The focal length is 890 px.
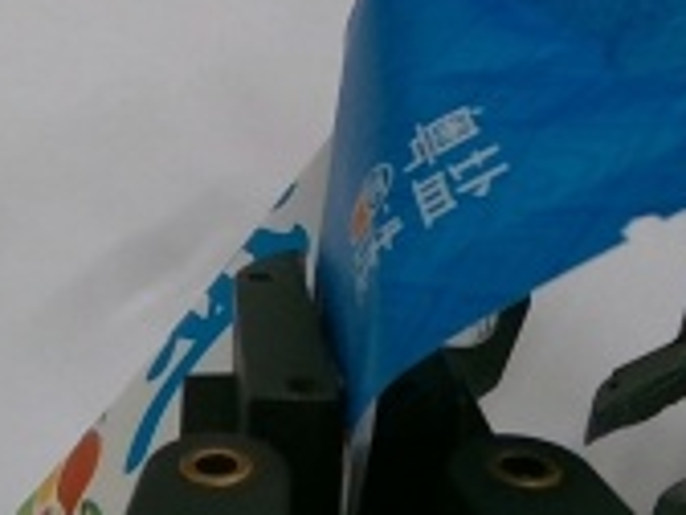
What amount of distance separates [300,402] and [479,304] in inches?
0.74

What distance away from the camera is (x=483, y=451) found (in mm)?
78

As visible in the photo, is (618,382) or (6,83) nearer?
(618,382)

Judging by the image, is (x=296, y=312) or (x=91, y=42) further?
(x=91, y=42)

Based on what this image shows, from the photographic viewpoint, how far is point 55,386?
0.287 m

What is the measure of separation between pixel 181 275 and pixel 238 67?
0.148 metres

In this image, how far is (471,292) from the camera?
0.077 m

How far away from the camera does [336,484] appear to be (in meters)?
0.083

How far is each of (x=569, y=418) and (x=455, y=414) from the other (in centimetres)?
35.2

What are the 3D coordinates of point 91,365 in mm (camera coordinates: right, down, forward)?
(-88, 38, 300)

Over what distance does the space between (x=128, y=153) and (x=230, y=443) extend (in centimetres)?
31.5

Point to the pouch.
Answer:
(585,71)

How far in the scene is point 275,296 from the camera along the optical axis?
0.103 metres

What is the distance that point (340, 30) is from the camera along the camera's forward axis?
1.731ft

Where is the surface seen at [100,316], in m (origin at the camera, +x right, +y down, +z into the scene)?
(-0.089, 0.021, 0.314)

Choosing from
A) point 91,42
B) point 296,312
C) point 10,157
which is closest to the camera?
point 296,312

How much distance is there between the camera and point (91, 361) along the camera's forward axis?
30.1 centimetres

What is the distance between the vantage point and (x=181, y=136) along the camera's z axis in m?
0.399
